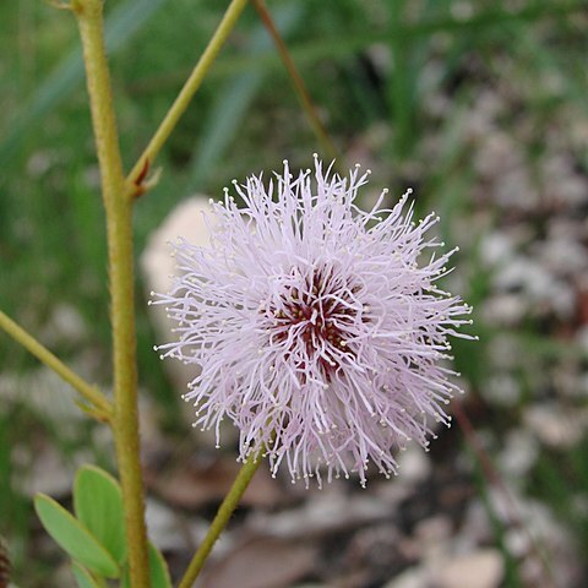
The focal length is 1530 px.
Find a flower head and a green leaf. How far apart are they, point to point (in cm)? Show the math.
Flower head: at (316, 325), depth ≈ 11.3 cm
Green leaf: at (101, 508), depth ≈ 12.4 cm
Difference in the image plane ≈ 2.3 cm
Depth difference = 12.4 - 11.3 = 1.1 cm
Distance = √(difference in the image plane² + depth difference²) = √(2.3² + 1.1²) = 2.5 cm
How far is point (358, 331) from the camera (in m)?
0.109
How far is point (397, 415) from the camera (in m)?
0.110
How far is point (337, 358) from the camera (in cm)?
10.9
